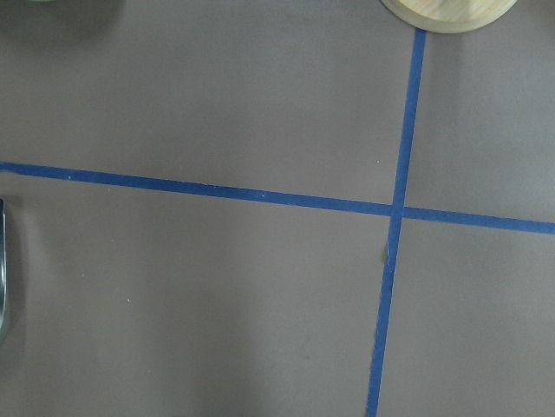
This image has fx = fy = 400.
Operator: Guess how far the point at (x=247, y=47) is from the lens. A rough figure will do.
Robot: ~35cm.
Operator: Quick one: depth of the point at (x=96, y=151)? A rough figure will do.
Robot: ~35cm.
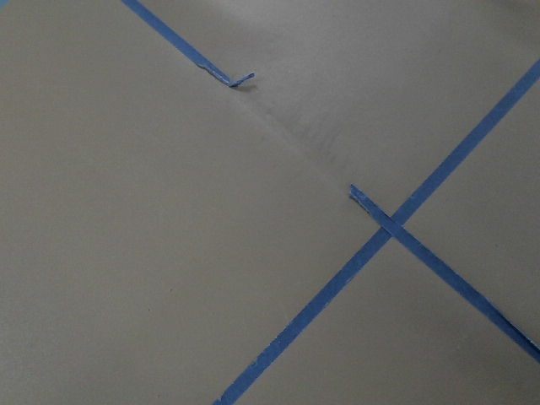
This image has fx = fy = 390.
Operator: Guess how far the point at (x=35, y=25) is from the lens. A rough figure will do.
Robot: ~36cm.
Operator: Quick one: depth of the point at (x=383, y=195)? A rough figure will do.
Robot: ~29cm.
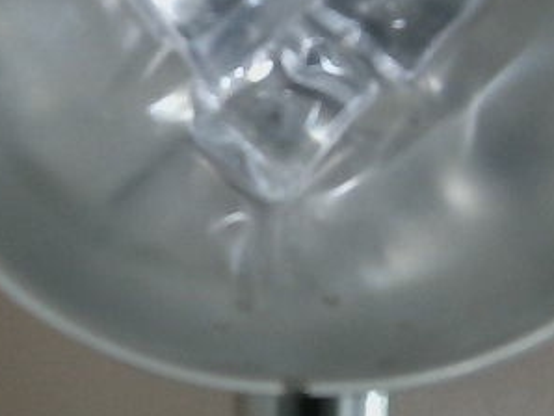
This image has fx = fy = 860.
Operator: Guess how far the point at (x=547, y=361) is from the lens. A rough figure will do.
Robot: ~36cm.
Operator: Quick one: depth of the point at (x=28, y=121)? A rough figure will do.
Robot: ~11cm.
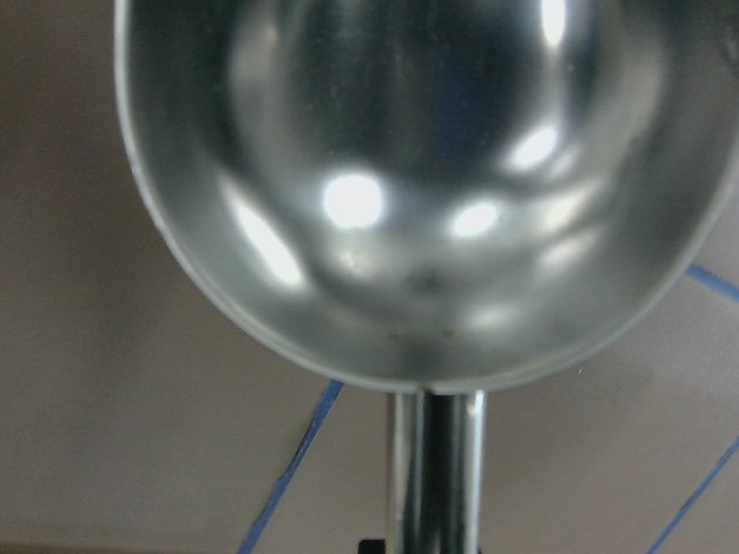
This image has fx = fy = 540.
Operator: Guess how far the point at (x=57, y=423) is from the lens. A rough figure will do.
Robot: ~31cm.
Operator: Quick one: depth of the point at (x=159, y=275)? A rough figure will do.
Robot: ~29cm.
